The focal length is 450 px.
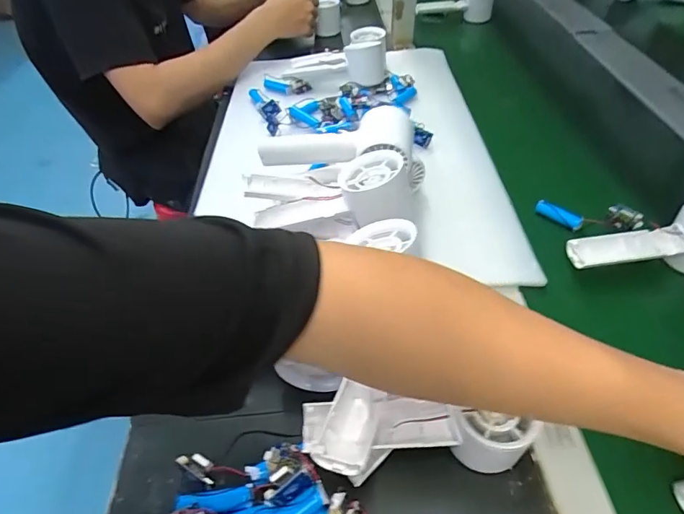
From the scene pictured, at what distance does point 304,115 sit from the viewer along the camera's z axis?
2.148 ft

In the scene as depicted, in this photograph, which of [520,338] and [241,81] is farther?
[241,81]

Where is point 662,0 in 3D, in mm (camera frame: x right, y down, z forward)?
(717, -573, 978)

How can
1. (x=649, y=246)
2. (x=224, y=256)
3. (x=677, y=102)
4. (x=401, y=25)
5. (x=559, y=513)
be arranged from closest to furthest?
1. (x=224, y=256)
2. (x=559, y=513)
3. (x=649, y=246)
4. (x=677, y=102)
5. (x=401, y=25)

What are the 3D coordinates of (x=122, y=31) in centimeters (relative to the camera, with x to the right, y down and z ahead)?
(-32.8, -33.7, 68.0)

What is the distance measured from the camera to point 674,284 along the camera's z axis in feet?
1.453

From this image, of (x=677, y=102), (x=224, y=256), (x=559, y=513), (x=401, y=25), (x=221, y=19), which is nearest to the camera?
(x=224, y=256)

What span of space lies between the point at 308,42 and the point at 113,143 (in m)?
0.424

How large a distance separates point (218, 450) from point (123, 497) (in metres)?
0.068

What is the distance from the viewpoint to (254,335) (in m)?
0.215

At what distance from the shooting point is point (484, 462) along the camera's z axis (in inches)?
12.26

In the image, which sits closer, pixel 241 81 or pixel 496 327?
pixel 496 327

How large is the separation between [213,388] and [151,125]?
2.103ft

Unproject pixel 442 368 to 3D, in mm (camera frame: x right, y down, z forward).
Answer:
(52, 58, 230)

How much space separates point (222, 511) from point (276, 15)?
2.362 ft

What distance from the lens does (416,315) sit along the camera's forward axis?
0.220 meters

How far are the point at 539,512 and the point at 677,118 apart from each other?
0.676 meters

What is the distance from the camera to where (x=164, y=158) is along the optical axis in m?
0.851

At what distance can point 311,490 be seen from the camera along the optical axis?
0.290m

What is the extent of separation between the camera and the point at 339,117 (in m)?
0.635

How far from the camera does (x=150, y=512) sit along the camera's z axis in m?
0.317

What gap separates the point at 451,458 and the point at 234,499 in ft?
0.502

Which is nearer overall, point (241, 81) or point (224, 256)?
point (224, 256)
